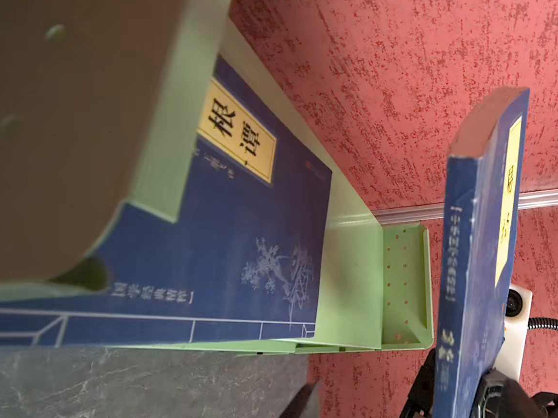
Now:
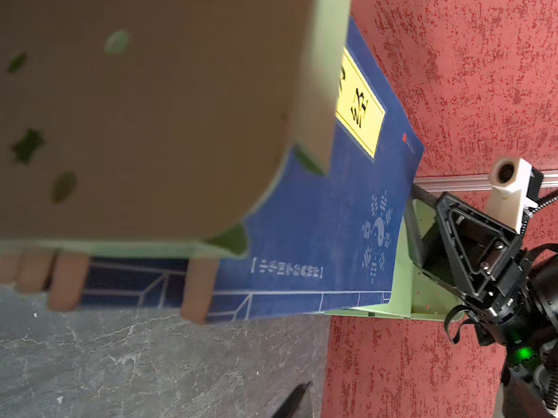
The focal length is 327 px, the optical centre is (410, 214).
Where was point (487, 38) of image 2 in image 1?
[435, 77]
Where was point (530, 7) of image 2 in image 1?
[469, 49]
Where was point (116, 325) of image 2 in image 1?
[67, 382]
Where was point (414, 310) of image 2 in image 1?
[385, 341]
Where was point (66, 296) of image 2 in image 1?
out of view
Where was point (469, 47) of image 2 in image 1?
[420, 86]
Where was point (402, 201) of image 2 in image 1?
moved
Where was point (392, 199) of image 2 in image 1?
moved
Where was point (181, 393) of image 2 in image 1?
out of view
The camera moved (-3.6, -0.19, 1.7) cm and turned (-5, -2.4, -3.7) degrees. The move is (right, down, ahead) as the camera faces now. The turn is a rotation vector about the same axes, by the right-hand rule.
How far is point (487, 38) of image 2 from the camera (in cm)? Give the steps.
Same point in image 1: (435, 77)
Lens distortion: small, but non-square pixels can throw off triangulation
Estimated depth ≈ 46.5 cm
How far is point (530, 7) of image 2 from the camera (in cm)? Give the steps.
Same point in image 1: (469, 49)
Lens distortion: small, but non-square pixels can throw off triangulation
Estimated depth ≈ 41.5 cm
